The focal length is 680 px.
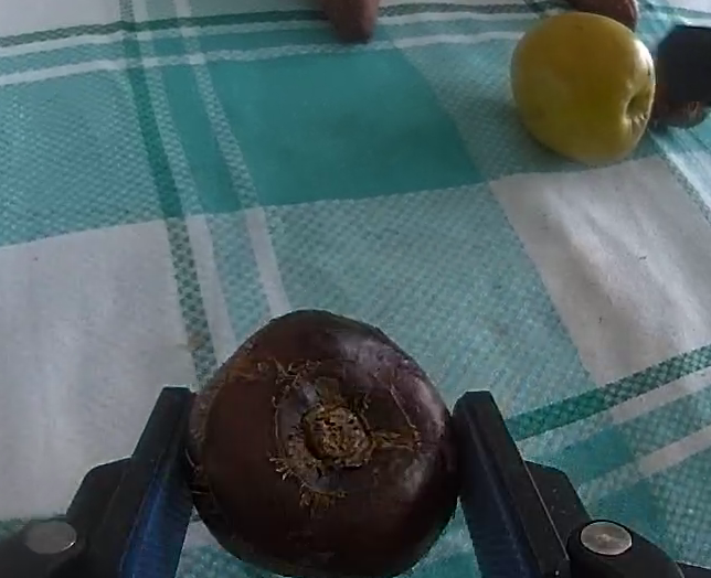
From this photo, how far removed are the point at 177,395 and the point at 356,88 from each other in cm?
15.2

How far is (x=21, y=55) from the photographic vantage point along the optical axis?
0.212 metres

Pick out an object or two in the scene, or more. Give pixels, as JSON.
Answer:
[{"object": "dark brown water chestnut", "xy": [326, 443]}]

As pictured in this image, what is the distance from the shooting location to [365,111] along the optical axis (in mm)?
223

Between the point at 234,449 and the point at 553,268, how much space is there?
0.132 meters

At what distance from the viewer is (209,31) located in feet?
0.773

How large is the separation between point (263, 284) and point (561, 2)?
8.45 inches

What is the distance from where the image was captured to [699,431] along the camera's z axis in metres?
0.172

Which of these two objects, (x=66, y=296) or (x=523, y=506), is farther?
(x=66, y=296)

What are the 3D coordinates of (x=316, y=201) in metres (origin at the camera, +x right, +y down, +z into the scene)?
(-0.011, -0.025, 0.197)

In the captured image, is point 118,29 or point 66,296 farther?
point 118,29

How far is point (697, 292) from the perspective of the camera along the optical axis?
0.203m

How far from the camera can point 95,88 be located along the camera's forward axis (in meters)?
0.209

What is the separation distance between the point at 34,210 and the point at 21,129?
36 millimetres

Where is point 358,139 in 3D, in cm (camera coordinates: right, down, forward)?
(0.1, -4.8, 21.6)

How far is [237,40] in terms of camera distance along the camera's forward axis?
236 mm

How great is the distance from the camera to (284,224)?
0.190m

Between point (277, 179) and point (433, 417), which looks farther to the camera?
point (277, 179)
